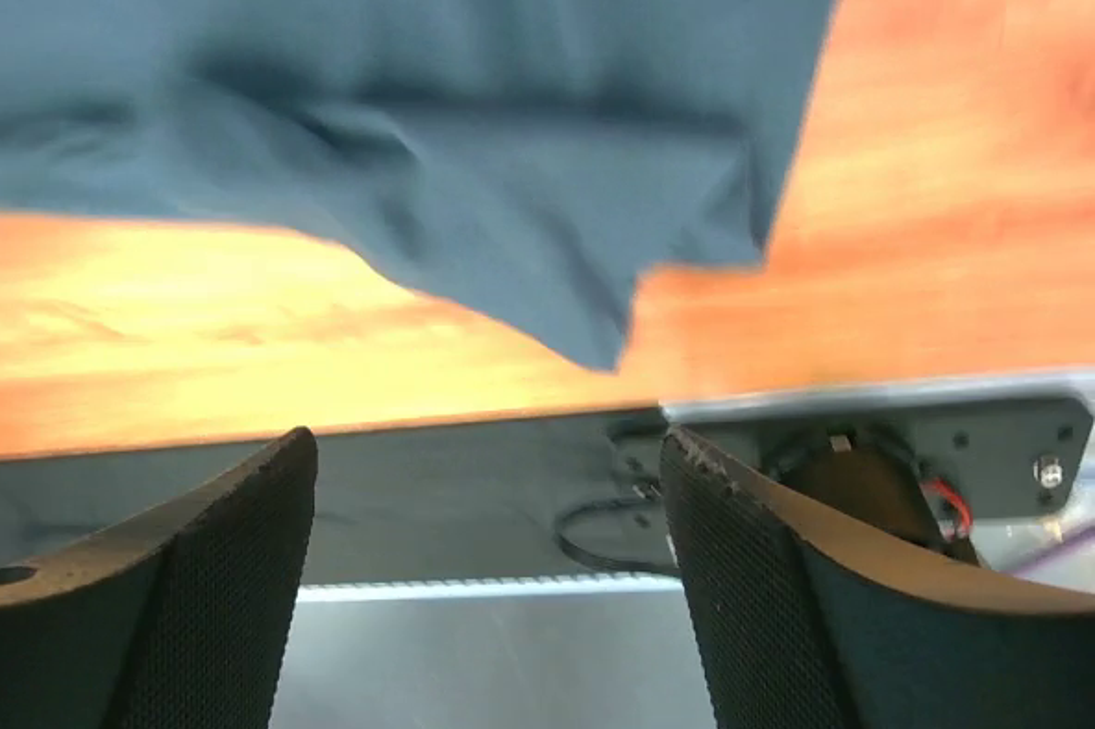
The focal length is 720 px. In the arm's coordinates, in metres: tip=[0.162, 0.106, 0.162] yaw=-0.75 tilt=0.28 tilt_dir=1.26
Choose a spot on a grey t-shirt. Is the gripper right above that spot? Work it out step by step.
Grey t-shirt: pixel (526, 102)
Where the gripper would land: (540, 173)
Offset right in the picture ≈ -0.006 m
Offset up in the picture ≈ 0.026 m
Picture right, in the arm's axes = (cos(yaw), sin(yaw)) = (cos(-0.75), sin(-0.75)) = (0.732, -0.682)
Picture up, in the arm's axes = (-sin(yaw), cos(yaw)) = (0.682, 0.732)
Move = offset right × picture right + offset up × picture up = -0.006 × (0.732, -0.682) + 0.026 × (0.682, 0.732) = (0.013, 0.023) m
Goal = tip + move = (0.162, 0.106) + (0.013, 0.023) = (0.175, 0.129) m
Length of the move = √(0.013² + 0.023²) = 0.026 m
Lined up (within 0.02 m)? 0.026 ≥ 0.02, so no
